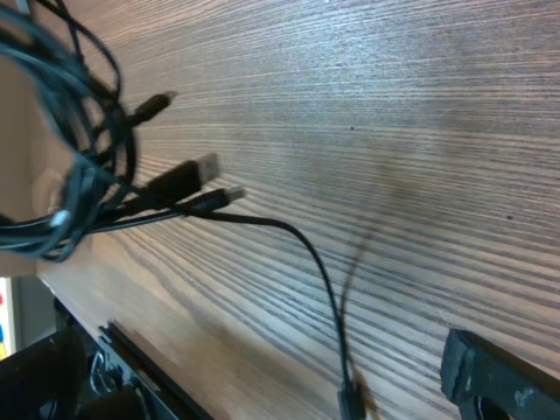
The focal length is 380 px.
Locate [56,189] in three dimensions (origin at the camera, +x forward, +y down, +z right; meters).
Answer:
(0.625, -0.034, -0.378)

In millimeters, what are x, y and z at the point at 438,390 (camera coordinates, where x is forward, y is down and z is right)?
(197, 93, 82)

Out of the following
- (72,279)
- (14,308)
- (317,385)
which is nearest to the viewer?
(317,385)

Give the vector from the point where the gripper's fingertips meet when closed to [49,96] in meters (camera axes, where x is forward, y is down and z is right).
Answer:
(0.025, -0.072, -0.072)

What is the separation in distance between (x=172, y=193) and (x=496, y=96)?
0.477 feet

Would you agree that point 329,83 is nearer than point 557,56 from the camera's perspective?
No

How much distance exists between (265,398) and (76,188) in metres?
0.236

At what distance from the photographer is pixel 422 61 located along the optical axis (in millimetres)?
186

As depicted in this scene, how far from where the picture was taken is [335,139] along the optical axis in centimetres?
22.7

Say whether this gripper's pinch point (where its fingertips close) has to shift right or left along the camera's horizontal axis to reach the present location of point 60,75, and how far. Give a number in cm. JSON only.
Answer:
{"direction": "left", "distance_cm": 6.7}

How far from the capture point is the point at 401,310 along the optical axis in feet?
0.678

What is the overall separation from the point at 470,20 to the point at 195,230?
257 millimetres

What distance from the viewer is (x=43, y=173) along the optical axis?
0.671 metres

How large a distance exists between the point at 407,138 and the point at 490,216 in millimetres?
55

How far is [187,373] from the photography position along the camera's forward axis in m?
0.377

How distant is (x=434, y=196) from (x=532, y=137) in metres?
0.048

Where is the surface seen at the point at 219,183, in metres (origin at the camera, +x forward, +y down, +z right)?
(0.309, -0.021, -0.049)

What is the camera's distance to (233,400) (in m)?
0.326

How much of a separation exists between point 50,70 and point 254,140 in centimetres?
16.7

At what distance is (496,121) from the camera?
0.548 feet

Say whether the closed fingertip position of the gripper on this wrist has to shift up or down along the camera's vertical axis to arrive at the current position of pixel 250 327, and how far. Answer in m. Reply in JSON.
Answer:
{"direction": "down", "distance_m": 0.058}

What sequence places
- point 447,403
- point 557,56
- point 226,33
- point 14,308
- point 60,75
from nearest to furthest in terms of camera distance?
1. point 60,75
2. point 557,56
3. point 447,403
4. point 226,33
5. point 14,308

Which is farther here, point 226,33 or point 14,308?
point 14,308

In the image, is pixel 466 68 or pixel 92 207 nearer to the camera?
pixel 92 207

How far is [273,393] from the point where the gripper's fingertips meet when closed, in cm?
21.9

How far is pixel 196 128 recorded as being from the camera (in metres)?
0.324

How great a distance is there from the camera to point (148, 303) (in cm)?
42.3
